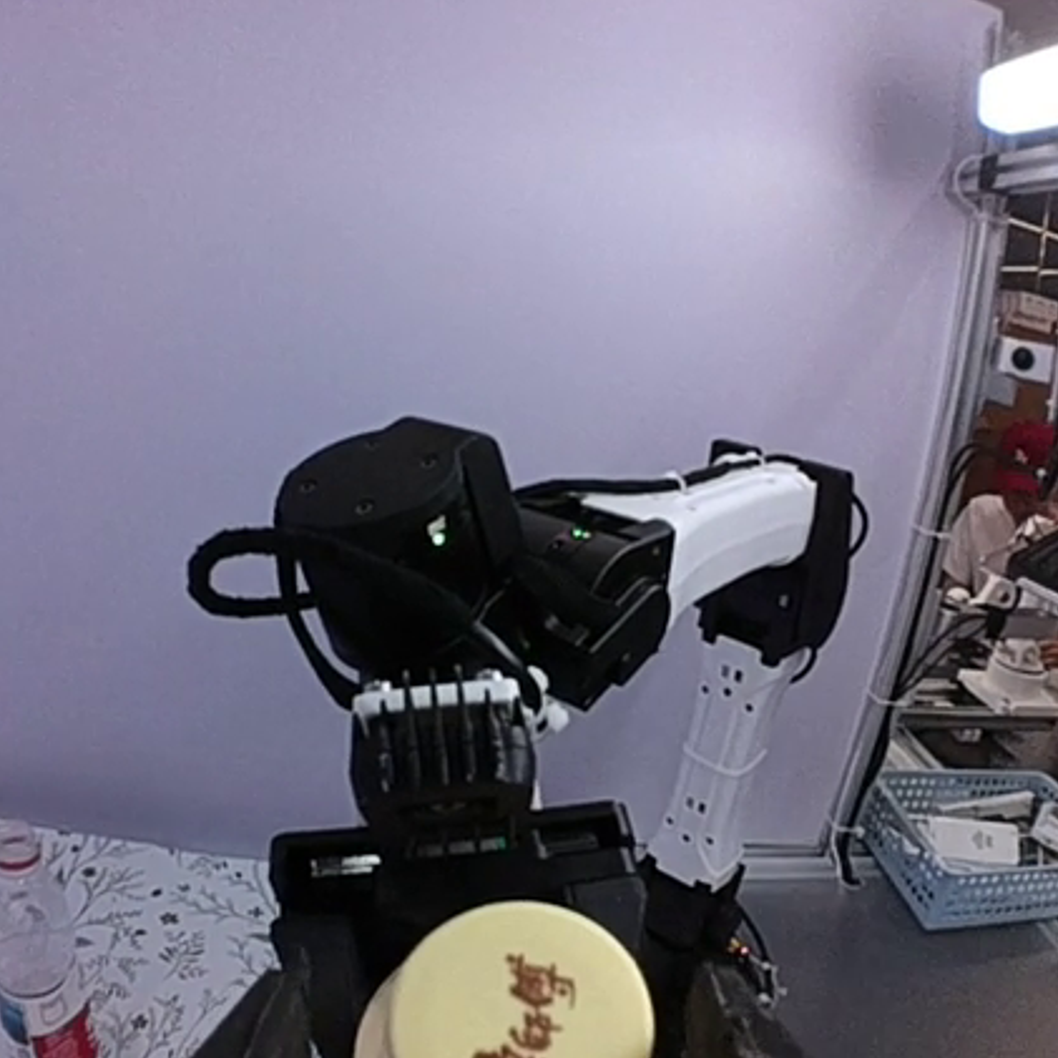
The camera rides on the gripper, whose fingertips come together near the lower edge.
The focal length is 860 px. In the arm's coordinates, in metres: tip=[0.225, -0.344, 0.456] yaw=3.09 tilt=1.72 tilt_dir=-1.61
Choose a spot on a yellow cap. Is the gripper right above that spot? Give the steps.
Yellow cap: pixel (518, 1011)
Spot straight below the gripper: (499, 1008)
Error right in the picture ≈ 0.001 m
Error up in the picture ≈ -0.007 m
Picture right, in the arm's axes = (cos(yaw), sin(yaw)) = (cos(3.09), sin(3.09)) = (-0.999, 0.052)
Picture up, in the arm's axes = (-sin(yaw), cos(yaw)) = (-0.052, -0.999)
Move = error right × picture right + error up × picture up = 0.001 × (-0.999, 0.052) + (-0.007) × (-0.052, -0.999) = (-0.001, 0.007) m
Goal = tip + move = (0.225, -0.344) + (-0.001, 0.007) = (0.224, -0.337) m
Distance to move = √((-0.001)² + 0.007²) = 0.007 m
Lined up (within 0.02 m)? 0.007 < 0.02, so yes
